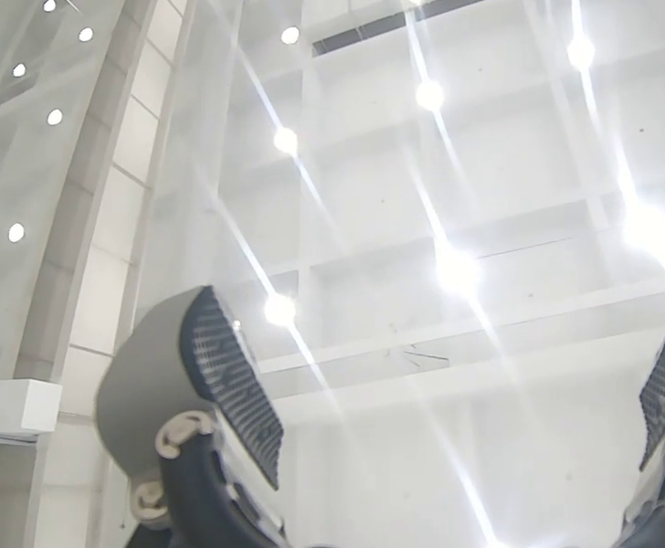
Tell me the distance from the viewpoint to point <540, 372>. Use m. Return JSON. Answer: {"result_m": 4.34}
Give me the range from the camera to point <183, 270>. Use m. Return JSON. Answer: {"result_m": 7.01}
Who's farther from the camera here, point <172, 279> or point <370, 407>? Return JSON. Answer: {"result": "point <172, 279>"}
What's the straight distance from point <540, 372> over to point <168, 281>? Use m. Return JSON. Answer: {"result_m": 5.37}
